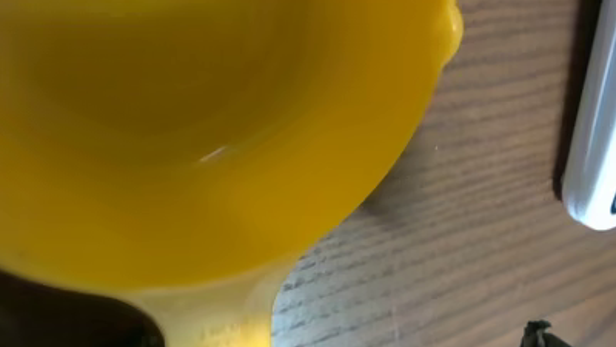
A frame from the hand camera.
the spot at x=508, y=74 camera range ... 120 mm.
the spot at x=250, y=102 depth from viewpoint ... 82 mm.
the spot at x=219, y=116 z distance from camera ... 81 mm.
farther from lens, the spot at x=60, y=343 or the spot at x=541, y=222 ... The spot at x=541, y=222.
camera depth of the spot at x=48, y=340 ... 88 mm.
